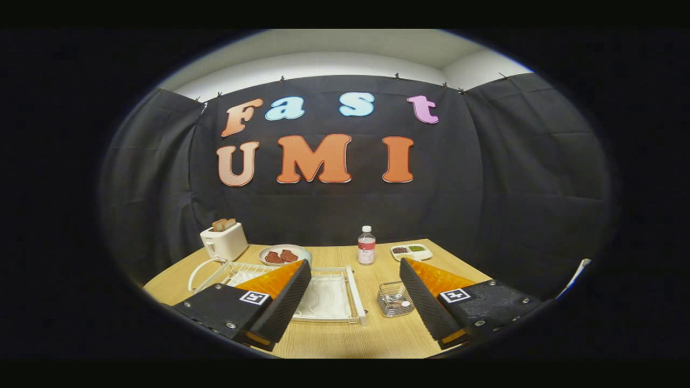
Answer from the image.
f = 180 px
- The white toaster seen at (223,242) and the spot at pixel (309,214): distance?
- about 41.8 centimetres
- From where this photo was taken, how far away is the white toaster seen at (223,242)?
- about 52.0 centimetres
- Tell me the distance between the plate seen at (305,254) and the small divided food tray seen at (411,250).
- about 43.5 centimetres
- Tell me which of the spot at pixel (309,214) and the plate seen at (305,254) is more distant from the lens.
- the spot at pixel (309,214)
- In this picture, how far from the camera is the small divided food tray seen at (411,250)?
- about 67.9 centimetres
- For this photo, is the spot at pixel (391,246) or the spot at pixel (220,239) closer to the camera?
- the spot at pixel (220,239)
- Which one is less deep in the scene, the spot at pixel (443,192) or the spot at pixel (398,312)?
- the spot at pixel (398,312)
